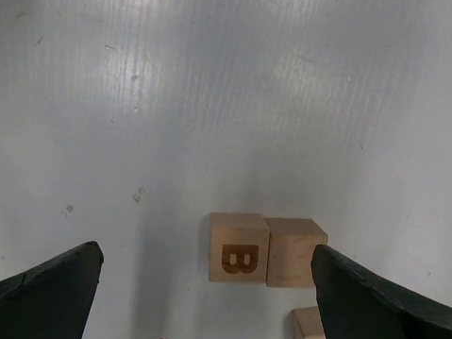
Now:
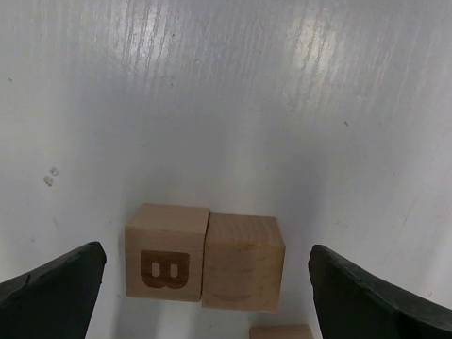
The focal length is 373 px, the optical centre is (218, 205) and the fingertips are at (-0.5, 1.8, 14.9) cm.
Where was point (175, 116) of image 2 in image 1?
[236, 145]
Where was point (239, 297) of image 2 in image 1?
[295, 277]
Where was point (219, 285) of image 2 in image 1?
[280, 268]
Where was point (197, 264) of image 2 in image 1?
[264, 253]
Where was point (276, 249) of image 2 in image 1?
[321, 239]
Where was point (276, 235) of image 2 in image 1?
[319, 229]
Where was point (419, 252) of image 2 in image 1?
[419, 241]
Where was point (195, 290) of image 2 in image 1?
[262, 273]
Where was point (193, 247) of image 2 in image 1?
[262, 240]
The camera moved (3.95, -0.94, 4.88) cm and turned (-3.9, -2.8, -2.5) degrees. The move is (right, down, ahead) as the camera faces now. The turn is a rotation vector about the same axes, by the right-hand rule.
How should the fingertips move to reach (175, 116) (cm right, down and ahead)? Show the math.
Match in image 1: (236, 145)
Lens distortion: small
Corrected for the turn = (236, 145) rotated by (3.9, 2.8, 2.5) degrees = (258, 120)
Shift in x = 258 - 175 = 83 px
Pixels from centre = 258 - 218 = 40 px
Depth = (focal length · move right - pixels from centre · move ahead) / shift = (373 · 3.95 - 40 · 4.88) / 83 = (1473.35 - 195.2) / 83 = 1278.15 / 83 = 15.4 cm
Right of the camera = (x - centre x) · depth / focal length = (175 - 218) · 15.4 / 373 = -1.8 cm
Down from the camera = (y - centre y) · depth / focal length = (116 - 205) · 15.4 / 373 = -3.7 cm
From the fingertips = (right, down, depth) - fingertips = (-1.8, -3.7, 15.4) - (-0.5, 1.8, 14.9) = (-1.3, -5.5, 0.5) cm
Between the fingers? no
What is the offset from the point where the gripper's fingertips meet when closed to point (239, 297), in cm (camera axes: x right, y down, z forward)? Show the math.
Match in image 1: (295, 277)
Lens distortion: small
Corrected for the turn = (295, 277) rotated by (3.9, 2.8, 2.5) degrees = (311, 255)
Shift in x = 311 - 239 = 72 px
Pixels from centre = 311 - 218 = 93 px
Depth = (focal length · move right - pixels from centre · move ahead) / shift = (373 · 3.95 - 93 · 4.88) / 72 = (1473.35 - 453.84) / 72 = 1019.51 / 72 = 14.2 cm
Right of the camera = (x - centre x) · depth / focal length = (239 - 218) · 14.2 / 373 = 0.8 cm
Down from the camera = (y - centre y) · depth / focal length = (297 - 205) · 14.2 / 373 = 3.5 cm
From the fingertips = (right, down, depth) - fingertips = (0.8, 3.5, 14.2) - (-0.5, 1.8, 14.9) = (1.3, 1.7, -0.7) cm
Between the fingers? yes
